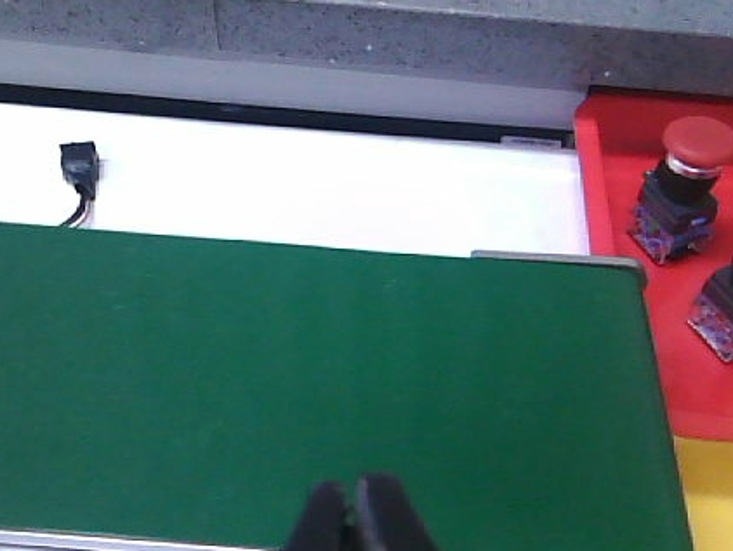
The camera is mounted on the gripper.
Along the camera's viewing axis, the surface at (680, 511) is 30.9 centimeters out.
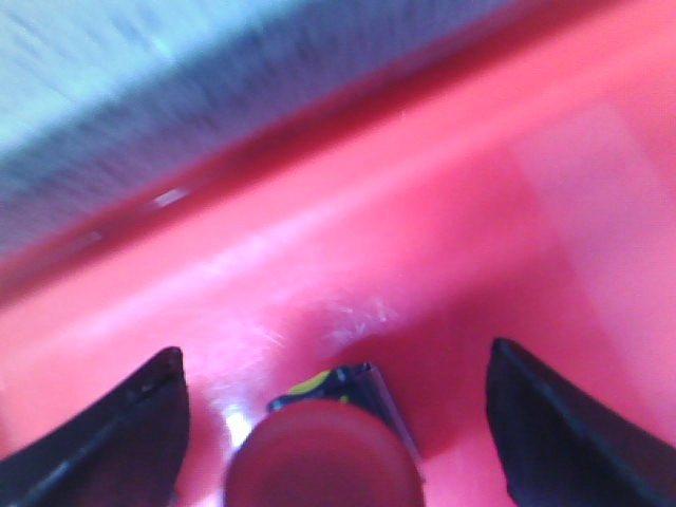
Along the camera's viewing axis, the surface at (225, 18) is 9.2 centimeters out.
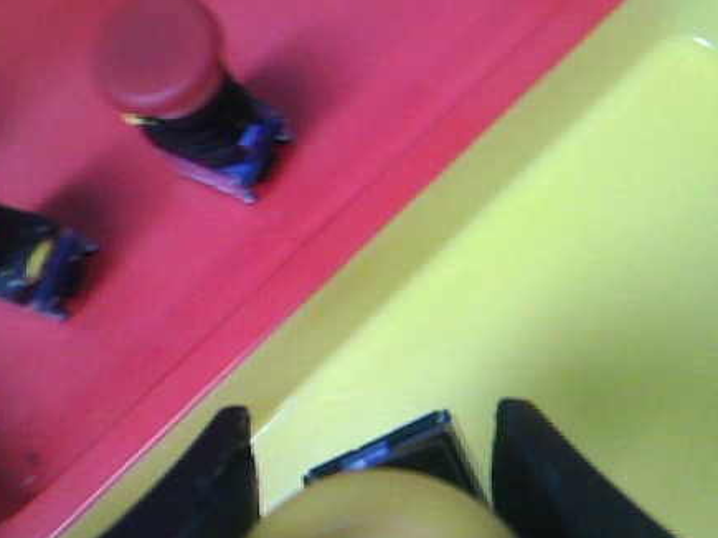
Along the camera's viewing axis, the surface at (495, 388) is 26.4 centimeters out.
